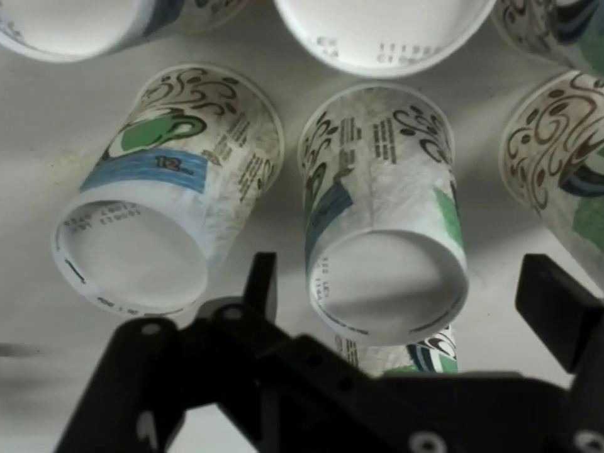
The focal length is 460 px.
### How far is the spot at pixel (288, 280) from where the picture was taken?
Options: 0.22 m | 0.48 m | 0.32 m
0.32 m

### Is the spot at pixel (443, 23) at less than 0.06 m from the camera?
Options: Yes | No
No

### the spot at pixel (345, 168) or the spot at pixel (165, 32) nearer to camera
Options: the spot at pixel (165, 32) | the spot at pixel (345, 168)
the spot at pixel (165, 32)

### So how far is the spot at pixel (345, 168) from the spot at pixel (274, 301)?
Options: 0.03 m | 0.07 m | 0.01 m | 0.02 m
0.07 m

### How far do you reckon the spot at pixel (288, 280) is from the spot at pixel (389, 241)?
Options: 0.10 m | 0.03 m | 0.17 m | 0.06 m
0.17 m

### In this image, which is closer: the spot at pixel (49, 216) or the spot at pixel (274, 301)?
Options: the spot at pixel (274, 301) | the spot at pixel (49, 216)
the spot at pixel (274, 301)

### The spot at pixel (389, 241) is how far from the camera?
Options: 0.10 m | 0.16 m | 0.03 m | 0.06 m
0.16 m

